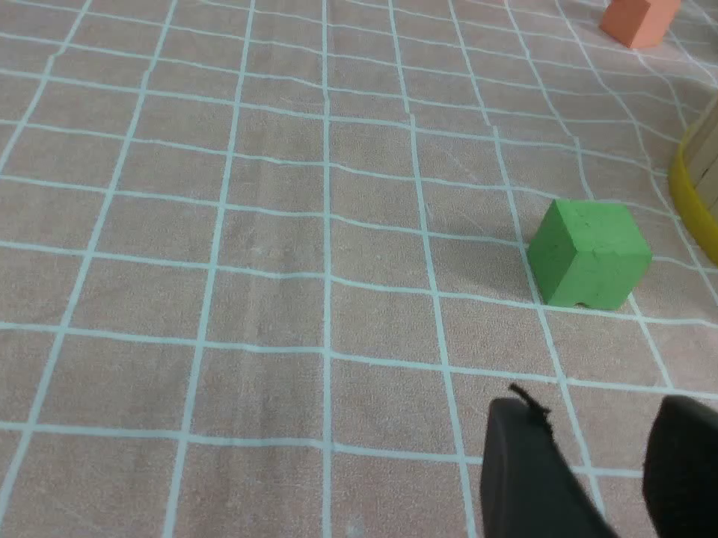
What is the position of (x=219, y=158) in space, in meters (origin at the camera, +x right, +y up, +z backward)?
(-0.066, 0.052, -0.316)

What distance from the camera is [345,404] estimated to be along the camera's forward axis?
0.760ft

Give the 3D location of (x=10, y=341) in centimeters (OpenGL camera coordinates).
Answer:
(-11.6, -2.4, -22.2)

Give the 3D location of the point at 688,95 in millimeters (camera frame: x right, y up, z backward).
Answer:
(223, 118, -472)

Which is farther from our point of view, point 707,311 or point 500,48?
point 500,48

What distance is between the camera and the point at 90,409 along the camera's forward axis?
21.0cm

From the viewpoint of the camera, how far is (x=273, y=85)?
0.371 meters

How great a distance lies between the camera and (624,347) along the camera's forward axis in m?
0.282

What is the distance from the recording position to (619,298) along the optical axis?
0.942 ft

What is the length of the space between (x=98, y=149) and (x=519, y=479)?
267 millimetres

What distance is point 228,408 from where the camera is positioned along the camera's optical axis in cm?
22.1

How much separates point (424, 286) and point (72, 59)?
0.222m

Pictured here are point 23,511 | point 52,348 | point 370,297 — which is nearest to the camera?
point 23,511

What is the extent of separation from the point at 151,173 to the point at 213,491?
15.4cm

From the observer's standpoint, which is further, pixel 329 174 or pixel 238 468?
pixel 329 174

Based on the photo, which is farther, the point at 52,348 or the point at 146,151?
the point at 146,151

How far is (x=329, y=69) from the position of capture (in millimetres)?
398

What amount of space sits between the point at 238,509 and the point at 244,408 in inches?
1.38

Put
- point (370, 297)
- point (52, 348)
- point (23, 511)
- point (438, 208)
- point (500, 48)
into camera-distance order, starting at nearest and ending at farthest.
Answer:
point (23, 511), point (52, 348), point (370, 297), point (438, 208), point (500, 48)

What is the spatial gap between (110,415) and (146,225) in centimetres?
9.1

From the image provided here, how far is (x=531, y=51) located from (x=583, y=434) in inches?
12.15

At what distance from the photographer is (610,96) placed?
448 mm

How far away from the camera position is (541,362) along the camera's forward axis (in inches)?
10.46
